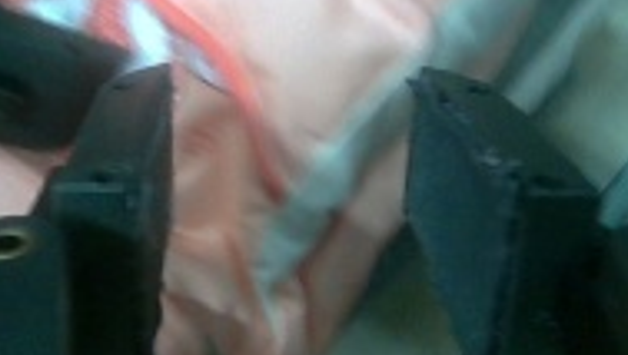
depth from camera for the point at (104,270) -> 7.2 centimeters
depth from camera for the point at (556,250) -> 7.8 centimeters
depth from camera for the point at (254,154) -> 13.1 centimeters
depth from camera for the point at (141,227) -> 7.2 centimeters
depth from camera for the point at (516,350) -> 8.2 centimeters
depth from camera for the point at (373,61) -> 11.2 centimeters
